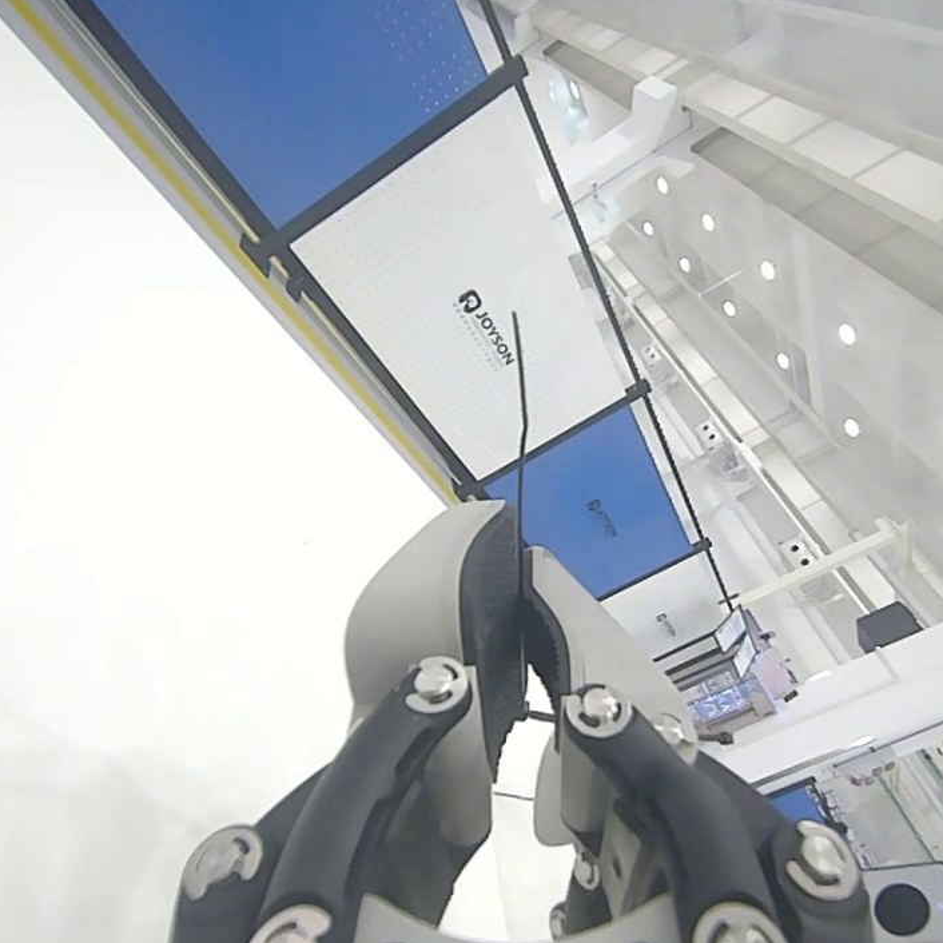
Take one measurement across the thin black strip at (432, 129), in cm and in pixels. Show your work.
Real size: about 99.3 cm
Endpoints: (266, 253), (524, 62)
Apparent size = sqrt((524 - 266)^2 + (253 - 62)^2) = 321 px
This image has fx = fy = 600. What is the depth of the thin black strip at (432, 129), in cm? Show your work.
Distance = focal length * real size / apparent size = 600 * 99.3 / 321 = 185.6 cm
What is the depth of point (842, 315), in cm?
569.0
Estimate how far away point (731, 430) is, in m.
6.616
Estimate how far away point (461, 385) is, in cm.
255.1
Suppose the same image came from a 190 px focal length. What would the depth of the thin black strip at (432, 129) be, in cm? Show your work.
Distance = focal length * real size / apparent size = 190 * 99.3 / 321 = 58.8 cm
